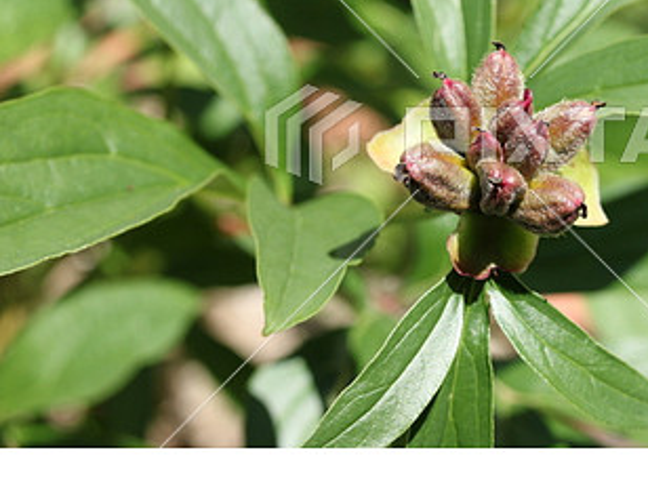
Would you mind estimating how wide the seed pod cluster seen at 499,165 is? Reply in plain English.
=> A gripper closing on the seed pod cluster seen at 499,165 needs an opening of about 3.4 cm.
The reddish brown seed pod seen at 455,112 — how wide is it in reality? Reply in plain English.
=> The reddish brown seed pod seen at 455,112 is approximately 0.7 cm in width.
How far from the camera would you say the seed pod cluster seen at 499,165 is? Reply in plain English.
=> The seed pod cluster seen at 499,165 appears at a camera distance of 24.9 cm.
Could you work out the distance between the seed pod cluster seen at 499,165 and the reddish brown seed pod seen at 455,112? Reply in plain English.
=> Measured in 3D, the distance from the seed pod cluster seen at 499,165 to the reddish brown seed pod seen at 455,112 is 1.1 cm.
